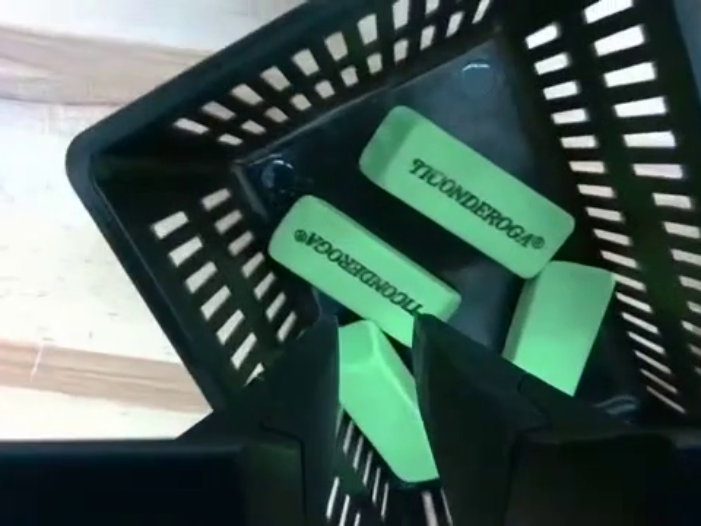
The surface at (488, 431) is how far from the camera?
0.066 metres
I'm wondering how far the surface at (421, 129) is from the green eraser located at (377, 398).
0.078 metres
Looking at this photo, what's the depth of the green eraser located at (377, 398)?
0.143 metres
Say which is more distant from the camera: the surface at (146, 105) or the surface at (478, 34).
the surface at (478, 34)
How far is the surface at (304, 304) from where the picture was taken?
0.147 metres
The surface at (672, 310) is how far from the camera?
0.119 metres
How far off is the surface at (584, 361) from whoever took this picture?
0.141 metres
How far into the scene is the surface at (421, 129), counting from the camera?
0.125 metres
